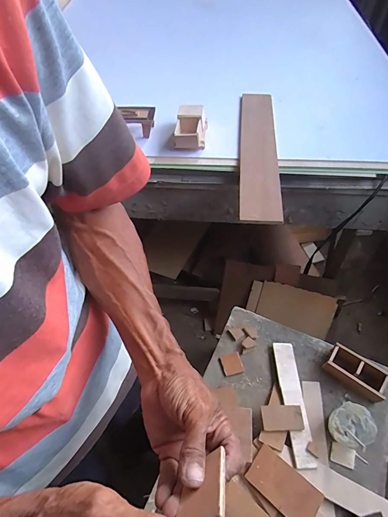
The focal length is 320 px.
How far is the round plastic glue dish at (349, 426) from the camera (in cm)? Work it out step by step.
Endpoints: (328, 416), (376, 436)
Actual span: about 8.9 cm
Apparent span = sqrt((376 - 328)^2 + (436 - 416)^2) = 52 px
Depth = focal length * actual span / apparent span = 320 * 8.9 / 52 = 54.8 cm
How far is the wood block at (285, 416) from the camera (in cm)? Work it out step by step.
Endpoints: (261, 418), (302, 417)
Actual span: about 7.3 cm
Apparent span = sqrt((302 - 261)^2 + (418 - 417)^2) = 41 px
Depth = focal length * actual span / apparent span = 320 * 7.3 / 41 = 57.0 cm
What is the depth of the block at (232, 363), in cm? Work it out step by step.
Endpoints: (227, 353), (234, 375)
Actual span: about 4.5 cm
Apparent span = sqrt((234 - 227)^2 + (375 - 353)^2) = 23 px
Depth = focal length * actual span / apparent span = 320 * 4.5 / 23 = 62.6 cm
